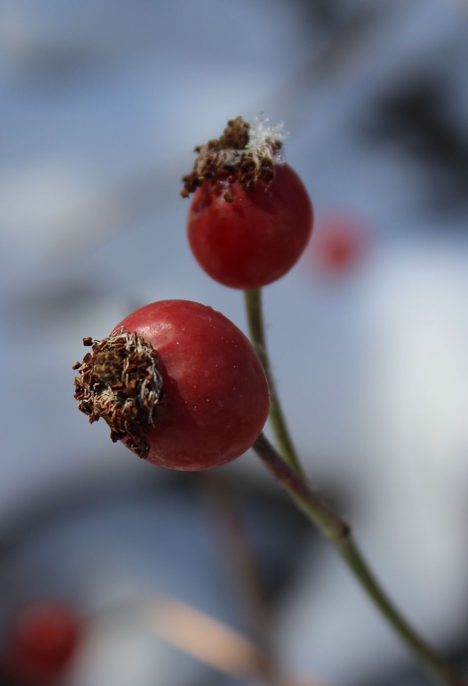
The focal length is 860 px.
A grasp on the small red rose hip located at (176, 386) requires a jaw opening of about 1.0 centimeters.
